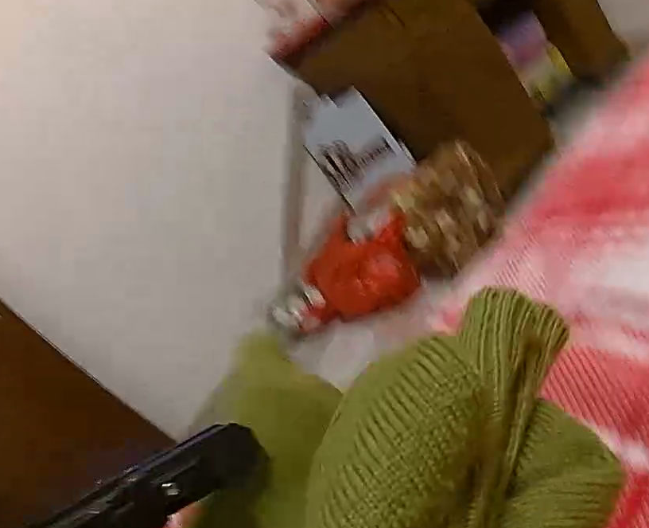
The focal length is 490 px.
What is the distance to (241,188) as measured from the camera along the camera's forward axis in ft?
5.294

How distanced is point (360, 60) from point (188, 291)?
0.885 meters

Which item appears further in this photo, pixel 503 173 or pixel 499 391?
pixel 503 173

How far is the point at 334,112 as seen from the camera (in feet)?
5.173

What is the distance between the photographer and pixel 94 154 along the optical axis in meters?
1.376

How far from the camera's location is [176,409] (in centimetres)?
151.8

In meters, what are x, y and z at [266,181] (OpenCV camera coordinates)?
(-0.198, -0.284, 1.654)

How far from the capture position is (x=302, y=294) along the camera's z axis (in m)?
1.610

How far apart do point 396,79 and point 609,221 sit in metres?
1.253

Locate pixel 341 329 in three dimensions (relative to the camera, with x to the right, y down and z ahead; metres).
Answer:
(0.053, 0.203, 1.517)

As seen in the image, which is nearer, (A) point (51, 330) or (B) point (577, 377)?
(B) point (577, 377)

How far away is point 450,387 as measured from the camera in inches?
2.92

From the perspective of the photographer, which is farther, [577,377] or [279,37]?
[279,37]

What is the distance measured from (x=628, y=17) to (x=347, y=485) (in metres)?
2.292

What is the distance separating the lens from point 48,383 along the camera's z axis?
129.0cm

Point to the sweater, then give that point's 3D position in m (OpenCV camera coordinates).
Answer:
[393, 445], at (0.010, 0.028, 0.071)

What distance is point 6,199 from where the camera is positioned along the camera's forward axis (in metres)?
1.249

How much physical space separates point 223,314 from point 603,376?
1512 millimetres
